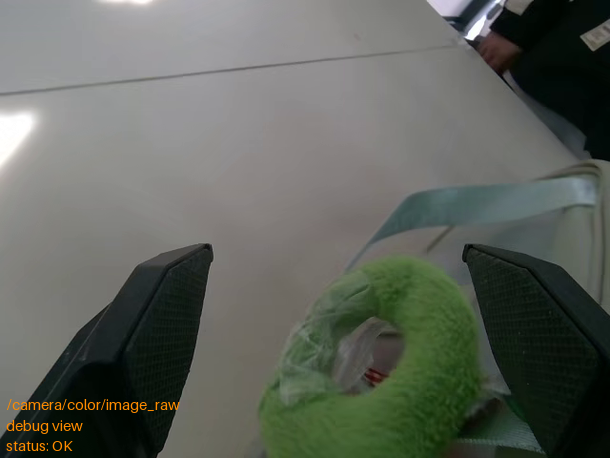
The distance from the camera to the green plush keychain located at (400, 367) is 10.8 centimeters.
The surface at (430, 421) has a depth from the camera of 9.7 centimeters.
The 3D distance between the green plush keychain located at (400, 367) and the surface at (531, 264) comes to 4.9 centimeters.
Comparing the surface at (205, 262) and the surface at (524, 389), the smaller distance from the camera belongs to the surface at (524, 389).
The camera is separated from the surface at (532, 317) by 7.3 centimeters.
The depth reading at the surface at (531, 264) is 7.8 centimeters.
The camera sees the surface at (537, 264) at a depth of 7.8 centimeters.
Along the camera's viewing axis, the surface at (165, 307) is 7.2 centimeters out.
